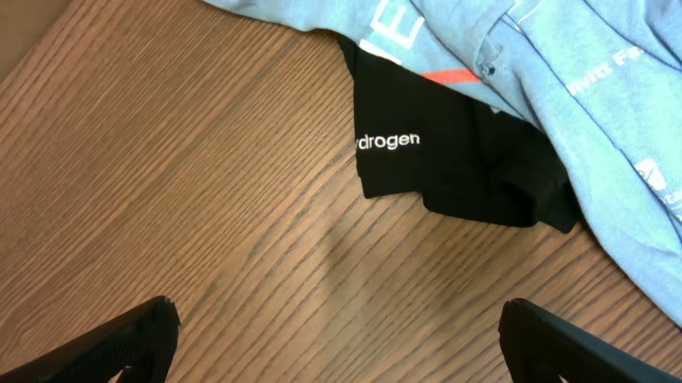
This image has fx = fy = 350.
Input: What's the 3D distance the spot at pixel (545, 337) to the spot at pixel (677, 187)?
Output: 17.7 cm
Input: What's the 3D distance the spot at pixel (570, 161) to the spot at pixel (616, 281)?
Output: 8.3 cm
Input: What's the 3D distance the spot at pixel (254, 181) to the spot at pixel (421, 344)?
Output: 15.8 cm
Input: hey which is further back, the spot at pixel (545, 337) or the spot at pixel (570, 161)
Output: The spot at pixel (570, 161)
